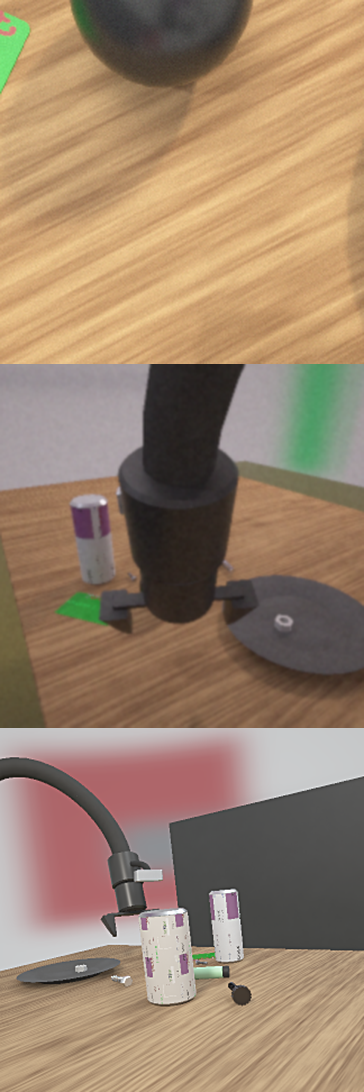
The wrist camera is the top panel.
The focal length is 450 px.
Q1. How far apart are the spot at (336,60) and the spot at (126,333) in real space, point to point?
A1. Around 0.130 metres, point to point.

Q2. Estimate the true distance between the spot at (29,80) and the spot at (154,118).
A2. Roughly 0.048 metres.

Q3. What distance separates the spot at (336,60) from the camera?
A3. Roughly 0.177 metres.

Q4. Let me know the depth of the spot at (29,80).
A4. It's 0.165 metres away.

